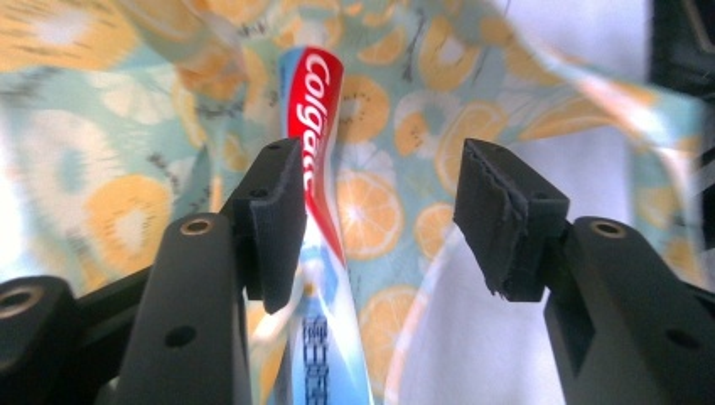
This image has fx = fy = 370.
Where in the image do you see the toothpaste, and how far from the camera (in inches)?
Answer:
column 316, row 127, 7.0 inches
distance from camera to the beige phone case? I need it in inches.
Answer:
Not in view.
